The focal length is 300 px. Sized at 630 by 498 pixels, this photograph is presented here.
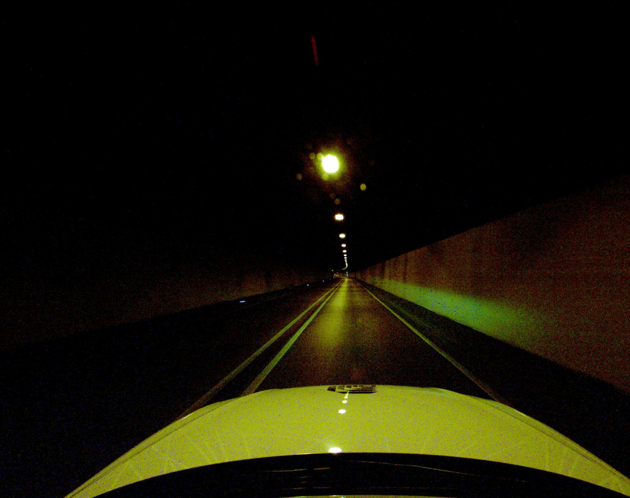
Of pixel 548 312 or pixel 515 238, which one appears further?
pixel 515 238

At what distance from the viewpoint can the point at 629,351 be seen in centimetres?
292

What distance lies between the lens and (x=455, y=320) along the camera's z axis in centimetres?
827

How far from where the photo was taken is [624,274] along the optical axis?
10.2 ft

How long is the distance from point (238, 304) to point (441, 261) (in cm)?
990

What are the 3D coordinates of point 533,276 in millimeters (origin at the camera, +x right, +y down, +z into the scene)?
(3805, 470, 4788)

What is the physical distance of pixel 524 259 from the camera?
5.09 meters

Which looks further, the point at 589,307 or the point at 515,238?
the point at 515,238

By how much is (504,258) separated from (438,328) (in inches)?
104

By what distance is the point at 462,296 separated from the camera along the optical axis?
7891 mm

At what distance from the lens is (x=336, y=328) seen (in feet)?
28.3

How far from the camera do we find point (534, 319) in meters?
4.66

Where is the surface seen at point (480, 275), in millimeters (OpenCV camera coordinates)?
(4041, 635, 6819)

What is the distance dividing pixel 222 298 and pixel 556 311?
14078 mm

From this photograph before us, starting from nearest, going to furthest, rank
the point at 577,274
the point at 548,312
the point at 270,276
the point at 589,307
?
the point at 589,307, the point at 577,274, the point at 548,312, the point at 270,276

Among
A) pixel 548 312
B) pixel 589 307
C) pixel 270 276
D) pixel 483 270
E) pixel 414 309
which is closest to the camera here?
pixel 589 307

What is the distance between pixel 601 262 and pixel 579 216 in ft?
2.41

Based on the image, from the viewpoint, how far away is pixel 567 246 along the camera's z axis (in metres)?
4.02

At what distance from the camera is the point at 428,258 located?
38.4 ft

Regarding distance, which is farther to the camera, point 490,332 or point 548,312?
point 490,332

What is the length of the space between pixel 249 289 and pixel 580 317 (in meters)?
17.6

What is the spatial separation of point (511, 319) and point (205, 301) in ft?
39.4

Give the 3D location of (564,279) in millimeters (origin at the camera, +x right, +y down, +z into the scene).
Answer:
(3699, 438, 4014)
